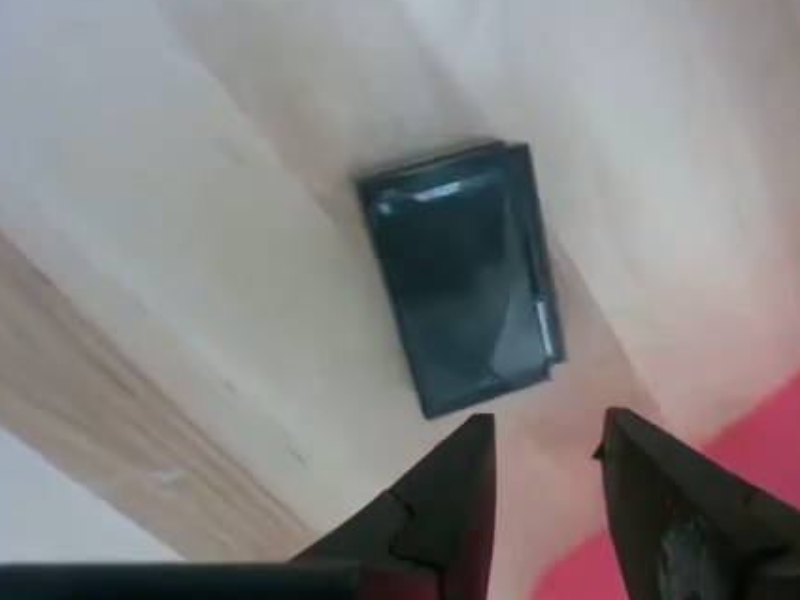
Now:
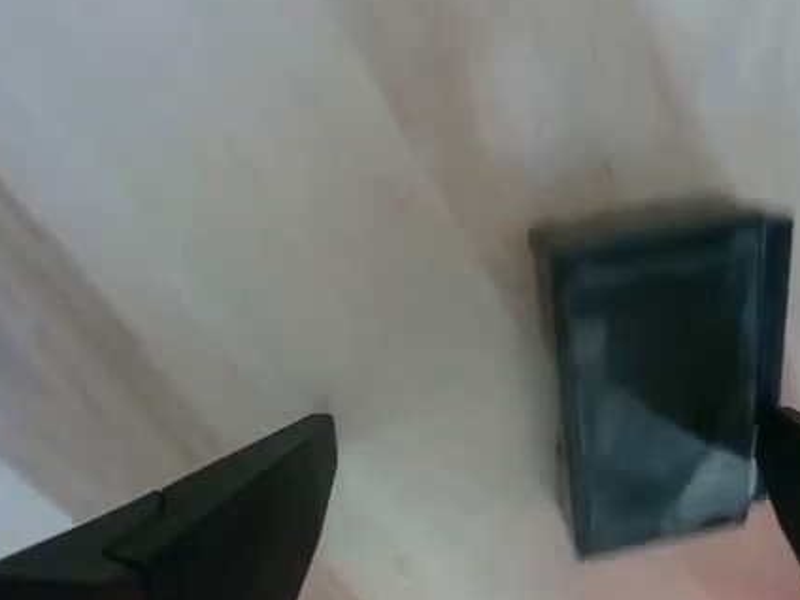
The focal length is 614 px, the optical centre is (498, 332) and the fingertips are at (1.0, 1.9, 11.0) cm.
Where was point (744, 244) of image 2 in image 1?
[496, 164]
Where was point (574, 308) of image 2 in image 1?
[384, 226]
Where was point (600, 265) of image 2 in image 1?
[397, 191]
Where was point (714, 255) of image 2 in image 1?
[471, 174]
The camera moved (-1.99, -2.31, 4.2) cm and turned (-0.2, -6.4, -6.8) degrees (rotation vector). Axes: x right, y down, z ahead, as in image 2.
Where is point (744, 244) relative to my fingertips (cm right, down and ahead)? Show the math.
Match in image 1: (496, 164)
Lens distortion: small
Corrected for the turn = (496, 164) rotated by (0.2, 6.4, 6.8) degrees = (585, 165)
Shift in x = 585 - 744 = -159 px
Pixels from centre = 585 - 498 = 87 px
Depth = (focal length · move right - pixels from centre · move ahead) / shift = (614 · (-1.99) - 87 · 4.2) / (-159) = (-1221.86 - 365.4) / (-159) = -1587.26 / (-159) = 10.0 cm
Right of the camera = (x - centre x) · depth / focal length = (744 - 498) · 10.0 / 614 = 4.0 cm
Down from the camera = (y - centre y) · depth / focal length = (244 - 332) · 10.0 / 614 = -1.4 cm
Offset = (right, down, depth) - fingertips = (4.0, -1.4, 10.0) - (1.0, 1.9, 11.0) = (3.0, -3.3, -1.0) cm
Would closing now pinch that exact spot? no
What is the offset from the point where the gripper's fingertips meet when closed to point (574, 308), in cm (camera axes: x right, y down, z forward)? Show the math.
Match in image 1: (384, 226)
Lens distortion: small
Corrected for the turn = (384, 226) rotated by (0.2, 6.4, 6.8) degrees = (467, 217)
Shift in x = 467 - 574 = -107 px
Pixels from centre = 467 - 498 = -31 px
Depth = (focal length · move right - pixels from centre · move ahead) / shift = (614 · (-1.99) - (-31) · 4.2) / (-107) = (-1221.86 - (-130.2)) / (-107) = -1091.66 / (-107) = 10.2 cm
Right of the camera = (x - centre x) · depth / focal length = (574 - 498) · 10.2 / 614 = 1.3 cm
Down from the camera = (y - centre y) · depth / focal length = (308 - 332) · 10.2 / 614 = -0.4 cm
Offset = (right, down, depth) - fingertips = (1.3, -0.4, 10.2) - (1.0, 1.9, 11.0) = (0.3, -2.3, -0.8) cm
Would closing now pinch that exact spot? no
